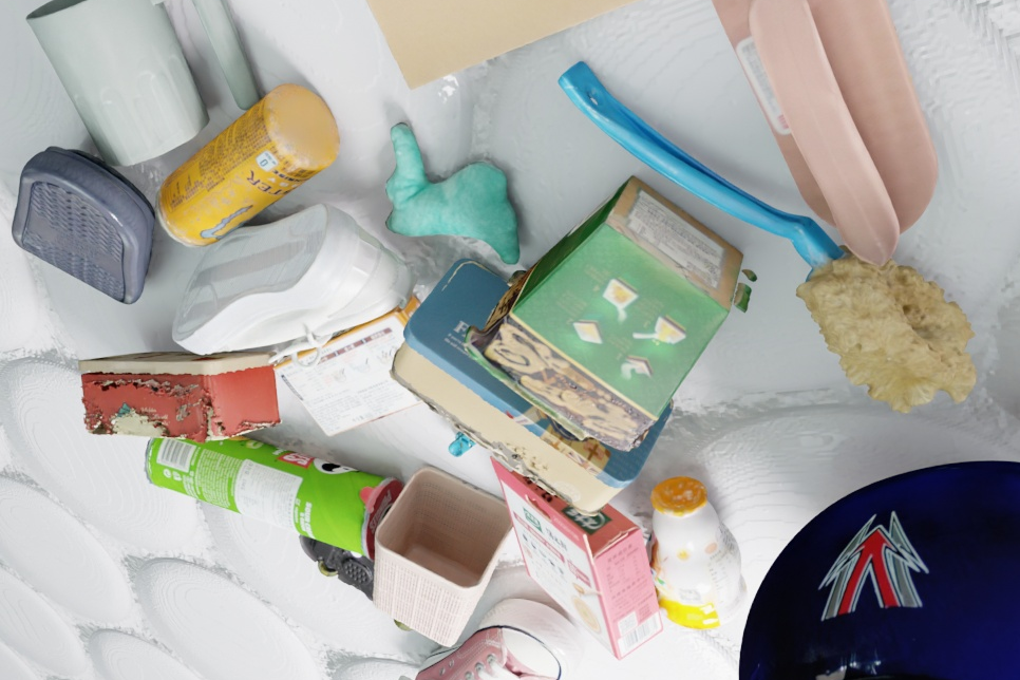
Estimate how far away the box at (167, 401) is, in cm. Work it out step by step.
Edge pixels: (81, 398), (277, 395)
Actual span across the view ≈ 16.4 cm
Span in the image = sqrt((277 - 81)^2 + (398 - 395)^2) = 196 px
Focal length ≈ 970 px
Depth = focal length * actual span / span in the image = 970 * 16.4 / 196 = 81.2 cm
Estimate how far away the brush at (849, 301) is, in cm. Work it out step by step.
Edge pixels: (583, 62), (926, 405)
Actual span across the view ≈ 24.8 cm
Span in the image = sqrt((926 - 583)^2 + (405 - 62)^2) = 485 px
Depth = focal length * actual span / span in the image = 970 * 24.8 / 485 = 49.6 cm
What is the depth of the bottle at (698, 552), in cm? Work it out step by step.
Edge pixels: (682, 476), (706, 629)
Actual span across the view ≈ 10.5 cm
Span in the image = sqrt((706 - 682)^2 + (629 - 476)^2) = 155 px
Depth = focal length * actual span / span in the image = 970 * 10.5 / 155 = 65.7 cm
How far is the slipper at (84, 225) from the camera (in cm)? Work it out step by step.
Edge pixels: (20, 179), (152, 252)
Actual span across the view ≈ 11.4 cm
Span in the image = sqrt((152 - 20)^2 + (252 - 179)^2) = 151 px
Depth = focal length * actual span / span in the image = 970 * 11.4 / 151 = 73.2 cm
